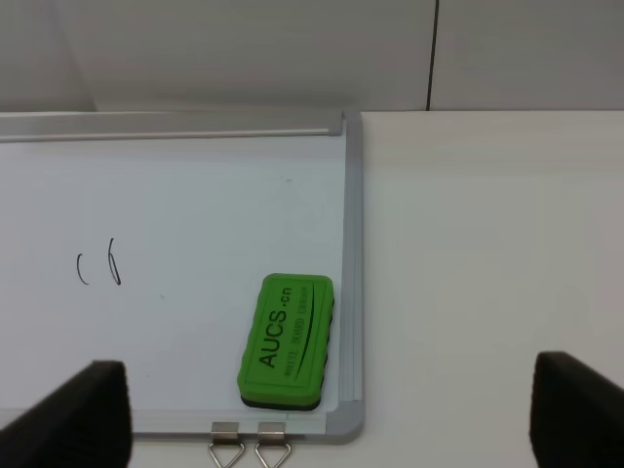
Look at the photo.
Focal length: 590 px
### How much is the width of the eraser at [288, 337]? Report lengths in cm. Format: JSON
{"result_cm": 5.7}

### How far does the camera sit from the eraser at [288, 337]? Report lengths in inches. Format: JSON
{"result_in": 16.7}

